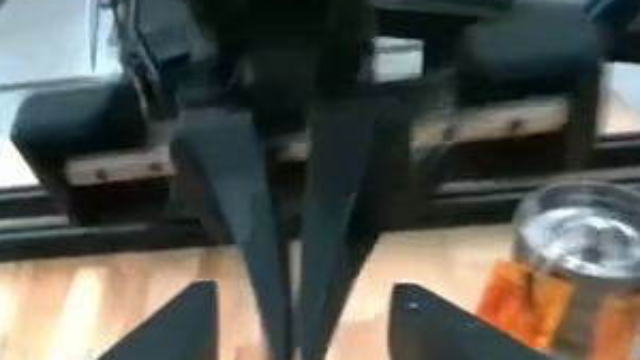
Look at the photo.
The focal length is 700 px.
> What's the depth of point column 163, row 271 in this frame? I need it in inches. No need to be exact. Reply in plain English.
From the viewpoint of this photo, point column 163, row 271 is 18 in away.
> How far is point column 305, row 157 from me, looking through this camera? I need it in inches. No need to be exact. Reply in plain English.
In this image, the depth of point column 305, row 157 is roughly 9 in.
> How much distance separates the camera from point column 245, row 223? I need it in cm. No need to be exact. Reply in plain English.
Relative to the camera, point column 245, row 223 sits at a depth of 21 cm.
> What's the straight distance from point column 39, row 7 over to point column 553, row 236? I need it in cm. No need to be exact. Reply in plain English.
As the crow flies, point column 39, row 7 to point column 553, row 236 is 362 cm.
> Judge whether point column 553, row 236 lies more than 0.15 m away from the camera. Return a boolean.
True
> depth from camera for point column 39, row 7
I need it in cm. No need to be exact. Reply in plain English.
From where the picture was taken, point column 39, row 7 is about 347 cm away.
